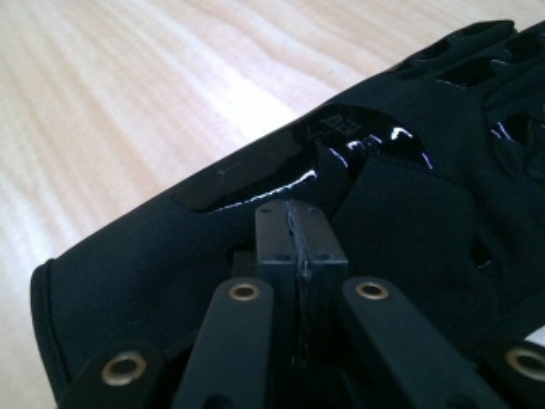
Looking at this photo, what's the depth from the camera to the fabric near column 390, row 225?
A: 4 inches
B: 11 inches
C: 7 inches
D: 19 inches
A
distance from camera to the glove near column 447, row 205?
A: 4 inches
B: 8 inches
A
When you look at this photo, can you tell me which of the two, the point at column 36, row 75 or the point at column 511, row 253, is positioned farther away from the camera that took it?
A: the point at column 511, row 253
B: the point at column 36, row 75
B
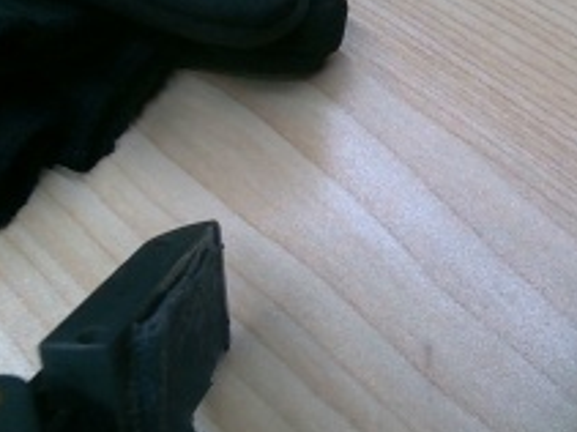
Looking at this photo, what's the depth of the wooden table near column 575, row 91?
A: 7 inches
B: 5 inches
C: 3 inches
B
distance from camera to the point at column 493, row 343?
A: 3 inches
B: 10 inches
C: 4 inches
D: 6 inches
C
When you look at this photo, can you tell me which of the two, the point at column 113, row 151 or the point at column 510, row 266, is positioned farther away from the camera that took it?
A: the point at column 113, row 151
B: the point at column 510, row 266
A
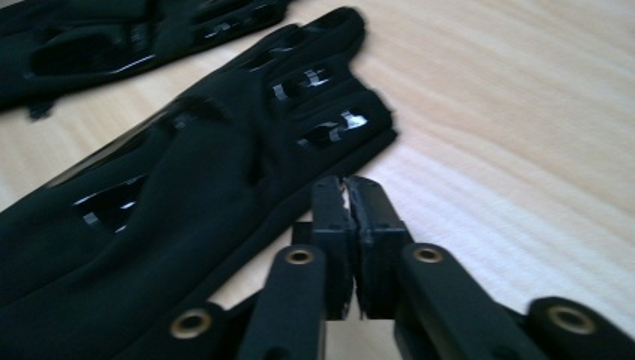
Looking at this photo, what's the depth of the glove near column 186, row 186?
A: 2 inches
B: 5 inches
B
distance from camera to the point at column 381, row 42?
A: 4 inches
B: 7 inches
B
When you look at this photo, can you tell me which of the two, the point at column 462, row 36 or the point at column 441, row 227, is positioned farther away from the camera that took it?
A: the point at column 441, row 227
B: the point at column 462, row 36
B
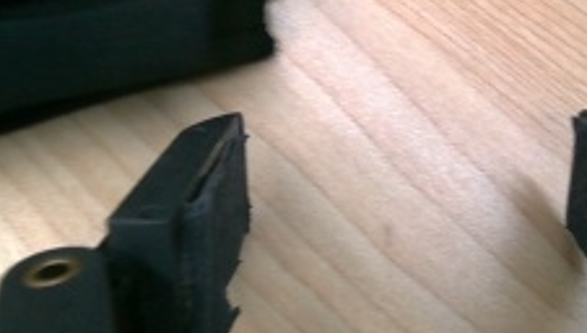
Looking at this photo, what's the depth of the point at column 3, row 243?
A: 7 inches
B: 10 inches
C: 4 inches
C
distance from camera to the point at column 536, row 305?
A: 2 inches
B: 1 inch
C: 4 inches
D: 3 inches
C
